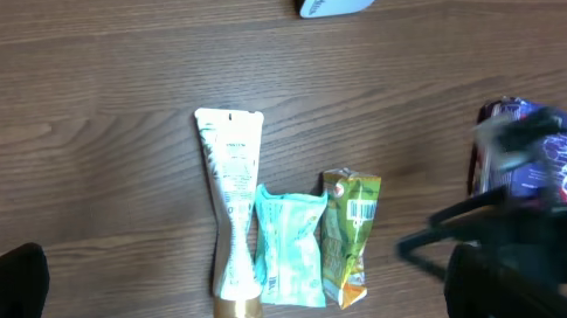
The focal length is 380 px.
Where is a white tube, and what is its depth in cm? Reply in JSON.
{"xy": [229, 128], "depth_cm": 39.0}
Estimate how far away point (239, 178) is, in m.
0.372
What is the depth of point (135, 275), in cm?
38.9
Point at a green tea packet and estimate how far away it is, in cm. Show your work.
Location: (351, 187)
Opposite edges: (349, 305), (352, 171)
Apparent span = sqrt((352 - 349)**2 + (305 - 171)**2) = 134 px
True span ~ 13.1 cm
Distance from the camera = focal length * true span / apparent span = 380 * 13.1 / 134 = 37.1 cm
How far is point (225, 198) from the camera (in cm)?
36.7
